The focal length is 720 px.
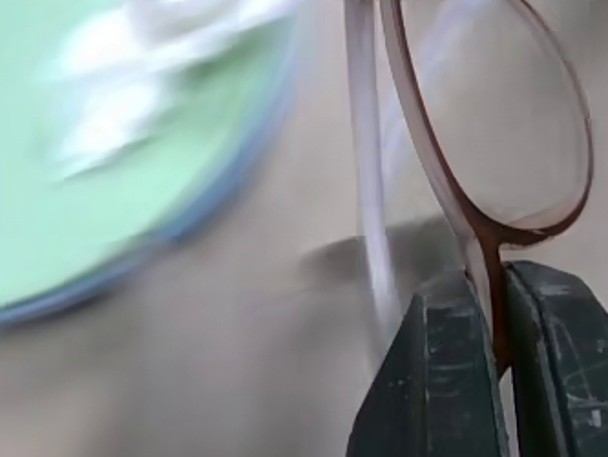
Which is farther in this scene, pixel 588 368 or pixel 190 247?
pixel 190 247

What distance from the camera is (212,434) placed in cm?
20.1

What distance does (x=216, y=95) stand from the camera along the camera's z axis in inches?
9.43

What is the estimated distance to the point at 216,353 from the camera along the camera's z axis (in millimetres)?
210

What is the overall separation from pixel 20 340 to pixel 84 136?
67 millimetres

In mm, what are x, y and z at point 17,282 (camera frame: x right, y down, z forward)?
(-86, 16, 234)

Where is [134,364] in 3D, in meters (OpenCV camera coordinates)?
(-0.048, 0.039, 0.216)

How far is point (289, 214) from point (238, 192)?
0.019 metres

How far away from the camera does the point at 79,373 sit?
0.220 m

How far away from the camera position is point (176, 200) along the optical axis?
0.229 metres

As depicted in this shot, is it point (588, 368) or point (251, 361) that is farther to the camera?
point (251, 361)

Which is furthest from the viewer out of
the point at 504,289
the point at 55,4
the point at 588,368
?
the point at 55,4

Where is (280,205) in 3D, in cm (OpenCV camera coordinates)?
(-0.7, -0.7, 22.2)

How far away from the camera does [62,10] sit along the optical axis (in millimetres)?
276

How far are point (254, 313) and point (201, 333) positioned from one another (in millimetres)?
16

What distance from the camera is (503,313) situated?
88 millimetres

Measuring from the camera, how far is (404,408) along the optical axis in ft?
0.230

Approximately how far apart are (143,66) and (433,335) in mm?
197

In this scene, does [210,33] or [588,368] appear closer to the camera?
[588,368]

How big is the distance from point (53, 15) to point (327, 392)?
176 mm

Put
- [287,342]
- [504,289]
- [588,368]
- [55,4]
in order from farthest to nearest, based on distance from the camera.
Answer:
[55,4] → [287,342] → [504,289] → [588,368]

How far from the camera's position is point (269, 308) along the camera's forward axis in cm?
21.1

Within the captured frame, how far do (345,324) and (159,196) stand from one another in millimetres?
73
